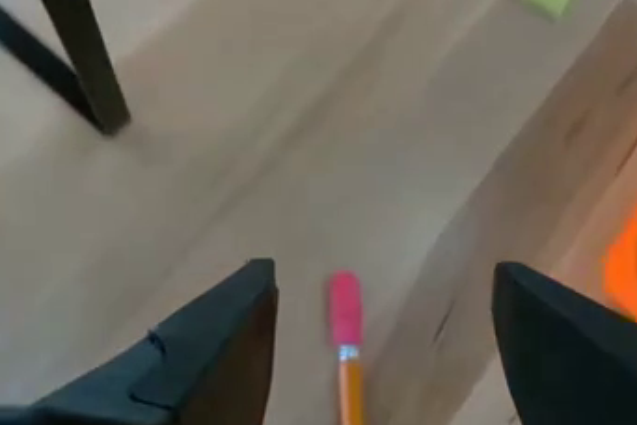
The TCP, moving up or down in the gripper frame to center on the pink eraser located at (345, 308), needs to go 5.7 centimeters down.
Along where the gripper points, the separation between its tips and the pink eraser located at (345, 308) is 8.8 centimeters.
